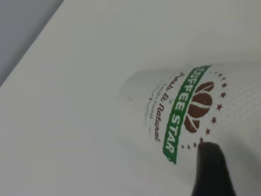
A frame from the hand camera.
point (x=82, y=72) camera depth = 0.352 m
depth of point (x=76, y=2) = 0.374 m
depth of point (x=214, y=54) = 0.259 m
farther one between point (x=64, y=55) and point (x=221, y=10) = Point (x=64, y=55)
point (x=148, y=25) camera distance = 0.304 m
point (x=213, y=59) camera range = 0.259 m
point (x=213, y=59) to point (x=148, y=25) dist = 0.075 m
